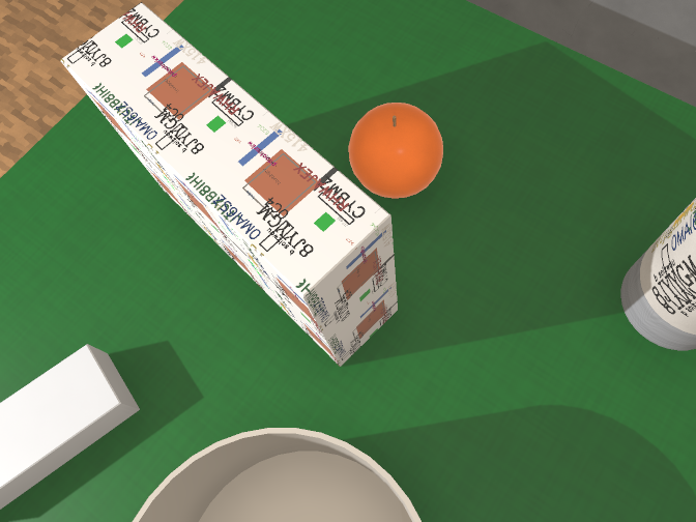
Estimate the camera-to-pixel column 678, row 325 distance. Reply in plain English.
Its depth is about 37.3 cm.

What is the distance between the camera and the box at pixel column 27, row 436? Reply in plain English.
Roughly 40.4 cm from the viewpoint.

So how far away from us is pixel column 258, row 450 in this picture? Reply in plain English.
It's roughly 37.0 cm from the lens.

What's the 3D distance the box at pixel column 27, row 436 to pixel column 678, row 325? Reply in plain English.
Around 43.8 cm.

